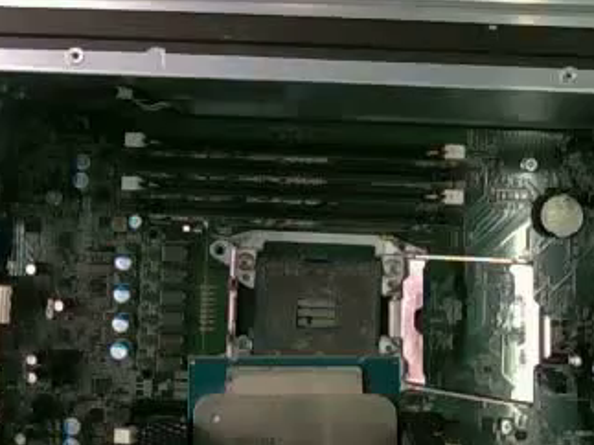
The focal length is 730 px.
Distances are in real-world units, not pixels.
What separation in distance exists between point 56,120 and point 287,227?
0.405ft

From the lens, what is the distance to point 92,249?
34.7cm

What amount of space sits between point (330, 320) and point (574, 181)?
134 mm

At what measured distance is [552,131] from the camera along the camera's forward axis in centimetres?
35.6

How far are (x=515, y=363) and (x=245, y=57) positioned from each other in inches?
8.81

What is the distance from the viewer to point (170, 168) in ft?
1.128

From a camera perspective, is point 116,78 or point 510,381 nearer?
point 116,78

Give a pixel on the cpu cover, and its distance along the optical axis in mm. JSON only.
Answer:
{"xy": [486, 326], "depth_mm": 355}

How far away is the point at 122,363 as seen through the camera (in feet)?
1.139

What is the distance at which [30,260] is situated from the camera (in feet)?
1.132

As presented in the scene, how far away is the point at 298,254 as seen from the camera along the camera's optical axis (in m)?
0.349

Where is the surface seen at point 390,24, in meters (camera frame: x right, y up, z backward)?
(0.026, 0.055, -0.201)

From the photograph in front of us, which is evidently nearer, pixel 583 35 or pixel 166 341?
pixel 583 35

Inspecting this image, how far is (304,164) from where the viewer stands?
13.73 inches

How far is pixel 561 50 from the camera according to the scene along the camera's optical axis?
0.666 feet

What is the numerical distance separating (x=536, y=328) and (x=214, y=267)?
0.507 feet

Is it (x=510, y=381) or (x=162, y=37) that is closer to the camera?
(x=162, y=37)

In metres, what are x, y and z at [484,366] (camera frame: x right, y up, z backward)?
(0.088, -0.067, -0.355)
